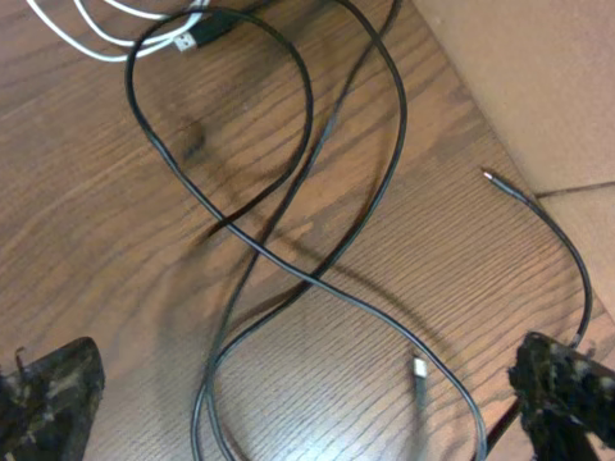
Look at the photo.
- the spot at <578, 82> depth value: 231 mm
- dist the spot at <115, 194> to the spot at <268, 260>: 115 mm
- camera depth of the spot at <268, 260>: 293 mm
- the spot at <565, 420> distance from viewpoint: 80 mm
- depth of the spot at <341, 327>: 296 mm
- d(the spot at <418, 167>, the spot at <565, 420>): 244 mm
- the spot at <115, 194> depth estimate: 285 mm
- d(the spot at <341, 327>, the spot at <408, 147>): 139 mm
